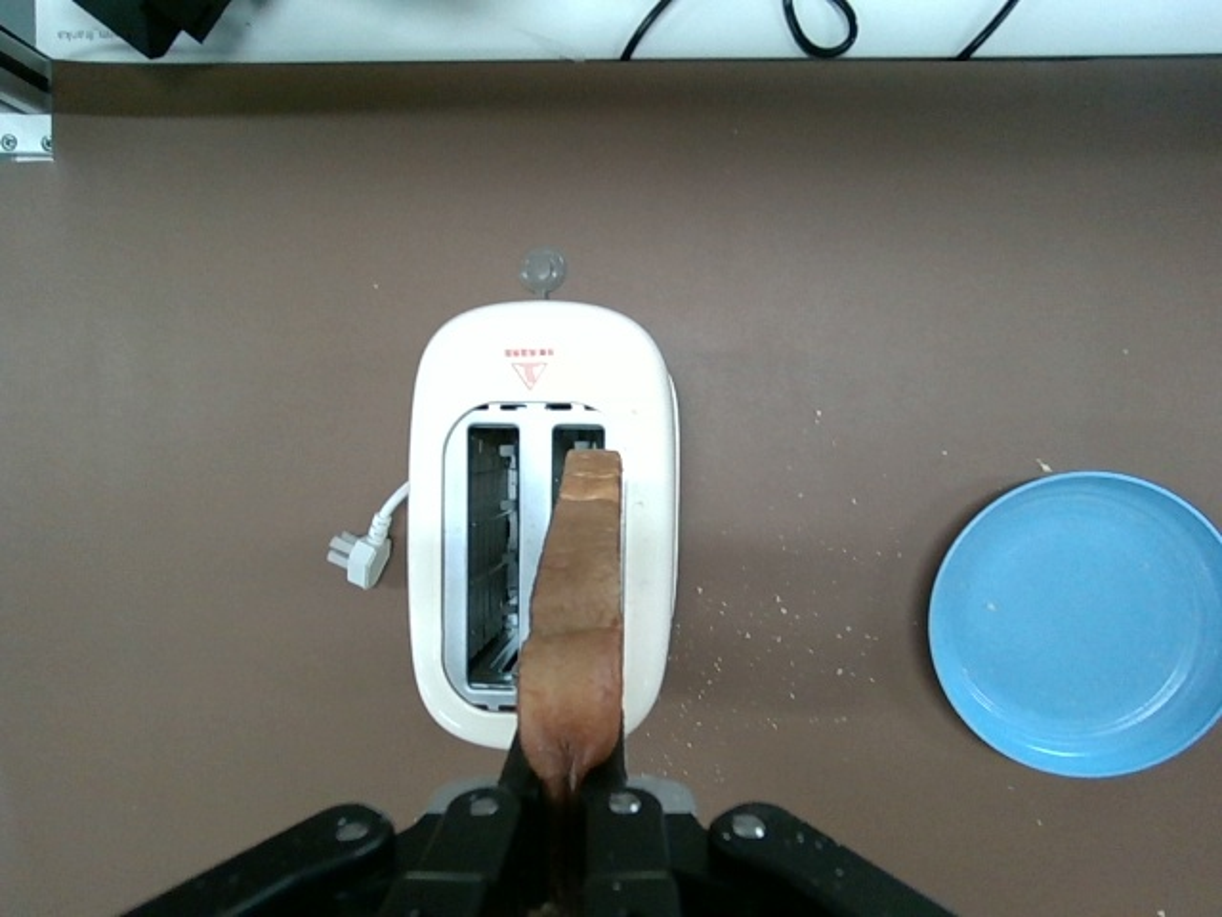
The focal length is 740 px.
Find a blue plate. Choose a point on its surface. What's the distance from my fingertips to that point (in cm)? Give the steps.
Where the fingertips would meet: at (571, 747), depth ~ 16.4 cm
Blue plate: at (1075, 610), depth ~ 48.9 cm
Ahead = object depth - fingertip depth = 48.9 - 16.4 = 32.5 cm
Right of the fingertips ~ 31.6 cm
Down from the fingertips ~ 3.3 cm
Straight-line distance = sqrt(ahead**2 + right**2 + down**2) = sqrt(32.5**2 + 31.6**2 + 3.3**2) = 45.4 cm
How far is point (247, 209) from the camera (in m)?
0.525
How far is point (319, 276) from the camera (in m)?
0.523
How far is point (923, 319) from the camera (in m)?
0.496
